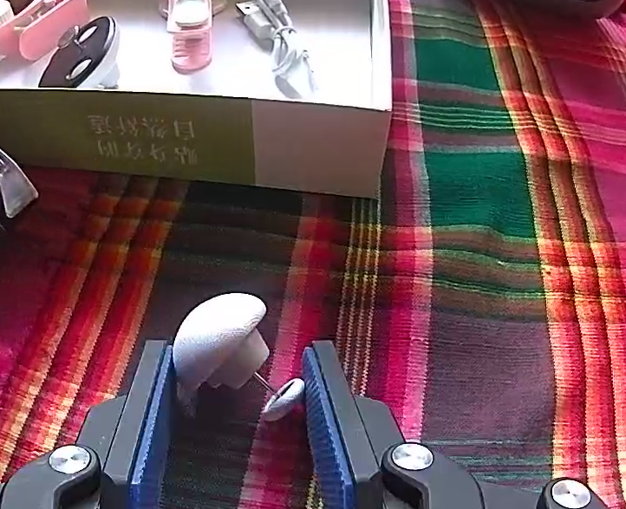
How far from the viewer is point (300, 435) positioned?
121 millimetres

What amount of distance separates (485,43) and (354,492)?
21.4 cm

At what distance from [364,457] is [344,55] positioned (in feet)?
0.56

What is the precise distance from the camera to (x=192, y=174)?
163 mm

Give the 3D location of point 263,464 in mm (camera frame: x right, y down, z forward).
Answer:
(-10, 49, 117)

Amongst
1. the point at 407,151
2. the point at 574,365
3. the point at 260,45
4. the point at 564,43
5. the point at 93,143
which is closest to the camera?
the point at 574,365

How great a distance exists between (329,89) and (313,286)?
3.41 inches

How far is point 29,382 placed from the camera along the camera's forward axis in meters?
0.12

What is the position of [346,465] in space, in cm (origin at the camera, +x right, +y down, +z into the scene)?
(0.6, 3.4, 8.2)

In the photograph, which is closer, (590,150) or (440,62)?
(590,150)

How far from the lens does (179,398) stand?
11.8 cm

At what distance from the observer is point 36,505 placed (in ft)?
0.21

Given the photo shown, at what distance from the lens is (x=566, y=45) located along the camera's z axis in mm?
233

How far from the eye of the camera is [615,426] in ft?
0.41

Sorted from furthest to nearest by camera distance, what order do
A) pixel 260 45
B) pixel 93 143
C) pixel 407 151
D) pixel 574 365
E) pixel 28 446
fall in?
pixel 260 45 > pixel 407 151 > pixel 93 143 > pixel 574 365 > pixel 28 446

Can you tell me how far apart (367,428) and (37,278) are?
0.347 feet

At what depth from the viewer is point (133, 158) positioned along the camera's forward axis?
16.0 cm

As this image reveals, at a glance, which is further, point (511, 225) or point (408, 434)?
point (511, 225)

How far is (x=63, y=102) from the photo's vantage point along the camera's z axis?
14.1 centimetres

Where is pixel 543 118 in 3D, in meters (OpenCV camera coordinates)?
(0.093, -0.052, 0.194)

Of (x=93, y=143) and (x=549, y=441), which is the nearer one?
(x=549, y=441)

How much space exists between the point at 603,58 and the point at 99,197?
0.24 m

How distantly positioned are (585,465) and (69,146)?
0.584 feet
